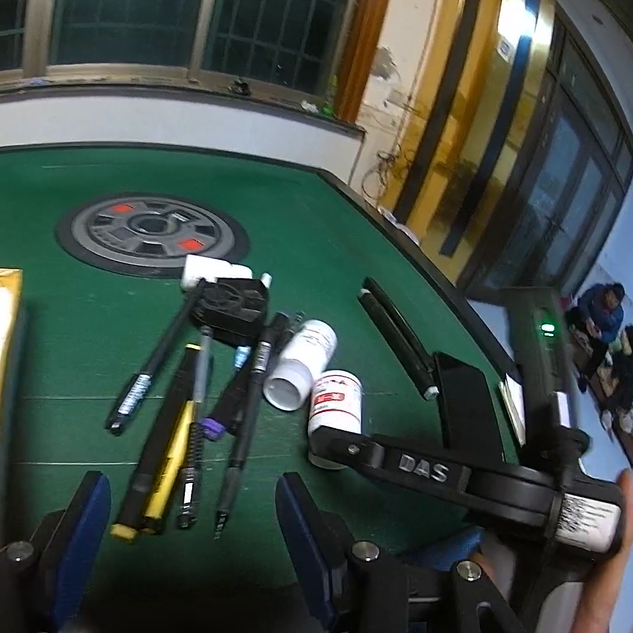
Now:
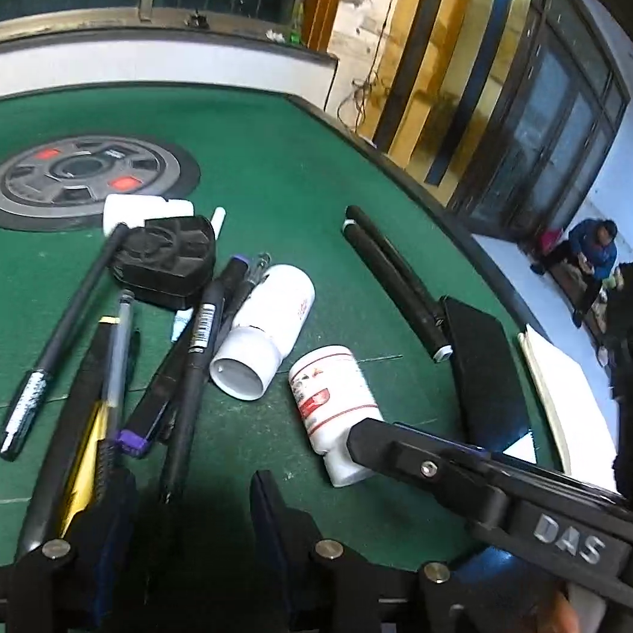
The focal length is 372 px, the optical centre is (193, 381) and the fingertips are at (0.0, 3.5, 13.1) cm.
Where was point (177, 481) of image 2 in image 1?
[242, 457]
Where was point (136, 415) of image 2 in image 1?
[215, 411]
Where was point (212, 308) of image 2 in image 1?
[268, 345]
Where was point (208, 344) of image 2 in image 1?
[265, 369]
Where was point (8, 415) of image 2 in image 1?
[119, 403]
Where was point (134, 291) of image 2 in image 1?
[211, 328]
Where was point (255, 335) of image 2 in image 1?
[296, 364]
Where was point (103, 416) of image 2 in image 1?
[192, 409]
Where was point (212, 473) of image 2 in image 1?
[264, 456]
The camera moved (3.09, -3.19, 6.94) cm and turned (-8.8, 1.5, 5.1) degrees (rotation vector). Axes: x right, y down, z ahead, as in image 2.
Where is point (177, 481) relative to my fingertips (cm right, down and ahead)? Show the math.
Same point in image 1: (242, 457)
Lens distortion: small
Without the rotation = (242, 457) rotated by (8.8, -1.5, -5.1) degrees = (235, 395)
Disparity in y = 395 - 481 = -86 px
Pixels from centre = 395 - 381 = 14 px
Depth = (focal length * move down - pixels from centre * move ahead) / disparity = (372 * (-3.19) - 14 * 6.94) / (-86) = (-1186.68 - 97.16) / (-86) = -1283.84 / (-86) = 14.9 cm
Right of the camera ≈ -0.6 cm
Down from the camera ≈ 4.2 cm
From the fingertips = (right, down, depth) - fingertips = (-0.6, 4.2, 14.9) - (0.0, 3.5, 13.1) = (-0.6, 0.7, 1.8) cm
Would the fingertips close on that exact spot? no
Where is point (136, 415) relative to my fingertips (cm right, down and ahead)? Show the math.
Same point in image 1: (215, 411)
Lens distortion: small
Without the rotation = (215, 411) rotated by (8.8, -1.5, -5.1) degrees = (205, 352)
Disparity in x = 205 - 136 = 69 px
Pixels from centre = 205 - 193 = 12 px
Depth = (focal length * move right - pixels from centre * move ahead) / disparity = (372 * 3.09 - 12 * 6.94) / 69 = (1149.48 - 83.28) / 69 = 1066.2 / 69 = 15.5 cm
Right of the camera = (x - centre x) * depth / focal length = (136 - 193) * 15.5 / 372 = -2.4 cm
Down from the camera = (y - centre y) * depth / focal length = (415 - 381) * 15.5 / 372 = 1.4 cm
From the fingertips = (right, down, depth) - fingertips = (-2.4, 1.4, 15.5) - (0.0, 3.5, 13.1) = (-2.4, -2.1, 2.4) cm
Would the fingertips close on that exact spot? no
